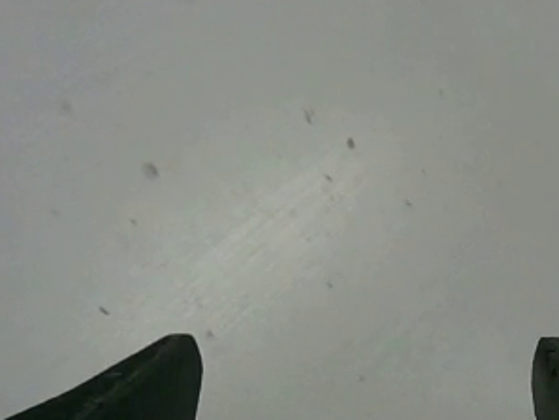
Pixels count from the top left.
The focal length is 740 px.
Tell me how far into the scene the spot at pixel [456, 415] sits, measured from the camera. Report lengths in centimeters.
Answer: 39.0 cm.
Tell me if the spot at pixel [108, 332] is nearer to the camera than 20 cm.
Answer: Nope.
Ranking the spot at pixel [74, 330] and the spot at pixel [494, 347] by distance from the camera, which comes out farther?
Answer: The spot at pixel [494, 347].
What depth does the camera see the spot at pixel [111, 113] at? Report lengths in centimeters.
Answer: 36.6 cm.
